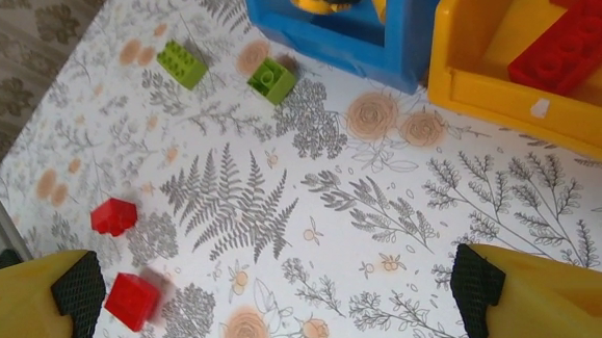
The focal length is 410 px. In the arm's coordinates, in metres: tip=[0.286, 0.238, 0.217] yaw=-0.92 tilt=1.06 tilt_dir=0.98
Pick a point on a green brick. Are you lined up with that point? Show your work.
Green brick: pixel (184, 68)
Where the gripper would land if it went straight down: (446, 314)
Gap right in the image ≈ -0.210 m
Gap up in the image ≈ 0.249 m
Image right, in the arm's axes = (cos(yaw), sin(yaw)) = (cos(-0.92), sin(-0.92)) = (0.606, -0.796)
Image up, in the arm's axes = (-sin(yaw), cos(yaw)) = (0.796, 0.606)
Move = gap right * image right + gap up * image up = -0.210 * (0.606, -0.796) + 0.249 * (0.796, 0.606) = (0.071, 0.318) m
Goal = tip + move = (0.286, 0.238) + (0.071, 0.318) = (0.357, 0.556) m
Length of the move = sqrt(0.071^2 + 0.318^2) = 0.326 m
Lined up (within 0.02 m)? 0.326 >= 0.02, so no
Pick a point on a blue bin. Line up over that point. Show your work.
Blue bin: pixel (390, 52)
Where the gripper would land if it went straight down: (446, 314)
Gap right in the image ≈ 0.012 m, after correcting for the viewing angle (in raw pixels, the point is left of the landing spot)
Gap up in the image ≈ 0.144 m
Image right, in the arm's axes = (cos(yaw), sin(yaw)) = (cos(-0.92), sin(-0.92)) = (0.606, -0.796)
Image up, in the arm's axes = (-sin(yaw), cos(yaw)) = (0.796, 0.606)
Move = gap right * image right + gap up * image up = 0.012 * (0.606, -0.796) + 0.144 * (0.796, 0.606) = (0.122, 0.078) m
Goal = tip + move = (0.286, 0.238) + (0.122, 0.078) = (0.408, 0.316) m
Length of the move = sqrt(0.122^2 + 0.078^2) = 0.145 m
Already lined up (within 0.02 m)? 0.145 >= 0.02, so no
